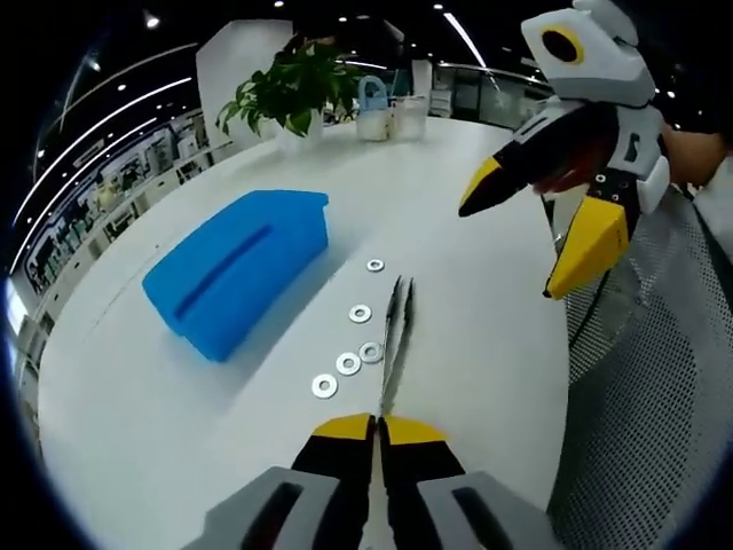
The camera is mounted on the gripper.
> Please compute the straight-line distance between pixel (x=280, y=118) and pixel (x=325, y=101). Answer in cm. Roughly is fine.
12 centimeters
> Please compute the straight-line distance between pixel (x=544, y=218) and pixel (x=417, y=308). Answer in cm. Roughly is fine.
25 centimeters
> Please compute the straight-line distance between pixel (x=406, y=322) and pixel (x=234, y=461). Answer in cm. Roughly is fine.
15 centimeters
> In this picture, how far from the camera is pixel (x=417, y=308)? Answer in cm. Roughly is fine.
18 centimeters
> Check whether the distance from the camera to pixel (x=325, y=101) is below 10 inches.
Nope
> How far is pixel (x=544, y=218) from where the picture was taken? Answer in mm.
268 millimeters
